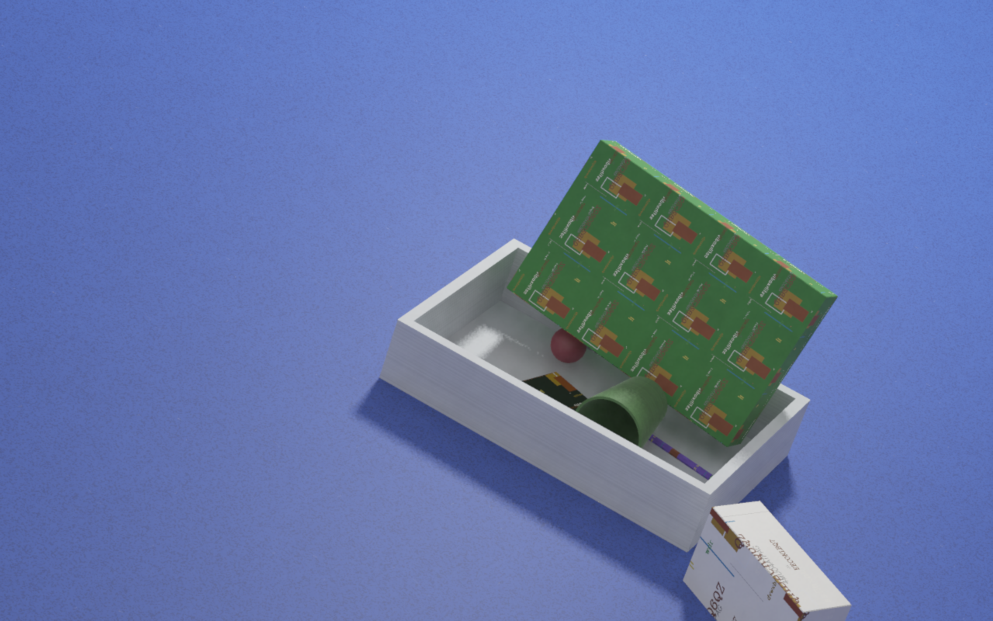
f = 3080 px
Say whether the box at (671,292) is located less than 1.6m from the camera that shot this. no
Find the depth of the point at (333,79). about 3.78m
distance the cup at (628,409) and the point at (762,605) about 0.29m
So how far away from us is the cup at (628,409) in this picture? about 3.18m
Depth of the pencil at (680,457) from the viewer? about 3.27m
